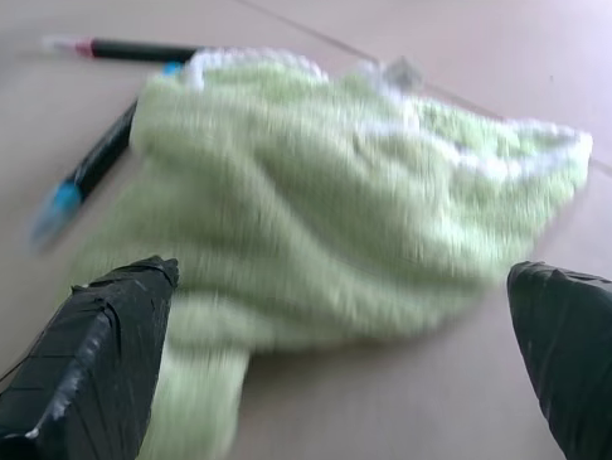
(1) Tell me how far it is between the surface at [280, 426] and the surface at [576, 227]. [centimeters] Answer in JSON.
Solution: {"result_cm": 14.5}
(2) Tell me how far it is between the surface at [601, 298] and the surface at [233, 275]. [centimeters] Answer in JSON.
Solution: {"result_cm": 9.1}
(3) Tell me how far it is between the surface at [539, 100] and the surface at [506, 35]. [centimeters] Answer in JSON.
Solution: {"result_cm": 8.6}
